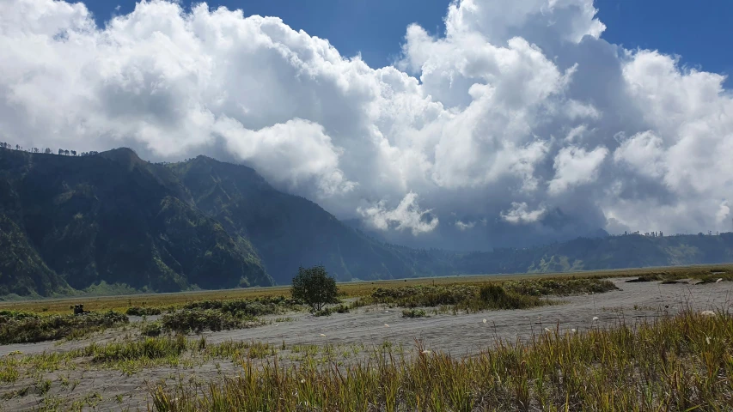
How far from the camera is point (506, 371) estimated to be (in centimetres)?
708

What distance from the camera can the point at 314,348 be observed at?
1634cm

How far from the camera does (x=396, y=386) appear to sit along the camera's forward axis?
6.70 metres

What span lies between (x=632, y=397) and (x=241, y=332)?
908 inches

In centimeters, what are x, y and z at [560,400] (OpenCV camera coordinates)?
(290, 291, 612)

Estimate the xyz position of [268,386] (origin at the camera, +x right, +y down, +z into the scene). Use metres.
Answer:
(-1.69, 3.12, 7.06)

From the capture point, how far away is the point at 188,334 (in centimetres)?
2473

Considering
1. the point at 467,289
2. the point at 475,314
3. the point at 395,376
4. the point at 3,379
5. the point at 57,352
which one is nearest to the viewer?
the point at 395,376

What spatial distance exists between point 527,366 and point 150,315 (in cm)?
4624

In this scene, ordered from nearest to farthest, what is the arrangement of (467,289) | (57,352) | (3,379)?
1. (3,379)
2. (57,352)
3. (467,289)

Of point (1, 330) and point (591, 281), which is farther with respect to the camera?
point (591, 281)

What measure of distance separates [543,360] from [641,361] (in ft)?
5.14

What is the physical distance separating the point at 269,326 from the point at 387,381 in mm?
22028

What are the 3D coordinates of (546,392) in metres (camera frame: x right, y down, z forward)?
(2.85, 2.95, 6.48)

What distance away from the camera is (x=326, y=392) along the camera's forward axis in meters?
6.44

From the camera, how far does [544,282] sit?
50094 mm

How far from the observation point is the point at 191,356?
50.9 ft

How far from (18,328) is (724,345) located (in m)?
36.1

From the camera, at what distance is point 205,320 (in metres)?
27.2

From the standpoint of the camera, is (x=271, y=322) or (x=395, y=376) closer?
(x=395, y=376)

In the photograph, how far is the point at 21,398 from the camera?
9.94m

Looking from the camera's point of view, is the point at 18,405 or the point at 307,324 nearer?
the point at 18,405

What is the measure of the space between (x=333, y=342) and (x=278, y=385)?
11.4 meters
